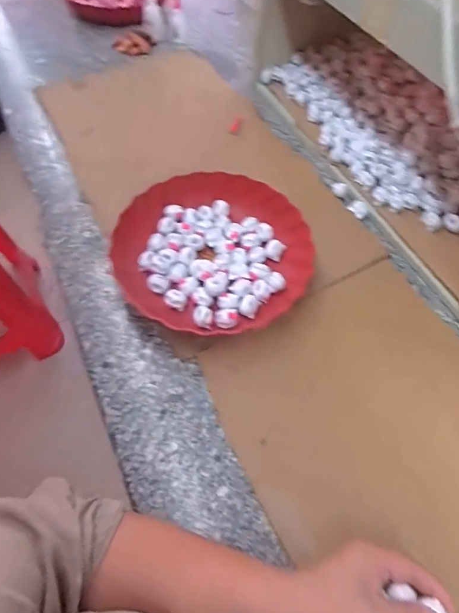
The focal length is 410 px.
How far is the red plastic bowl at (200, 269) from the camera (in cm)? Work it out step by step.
Edge pixels: (109, 253), (315, 253)
Real size ≈ 26.4 cm
Size in pixels = 315 − 109 = 206 px
Depth = focal length × real size ÷ size in pixels = 410 × 26.4 ÷ 206 = 52.5 cm
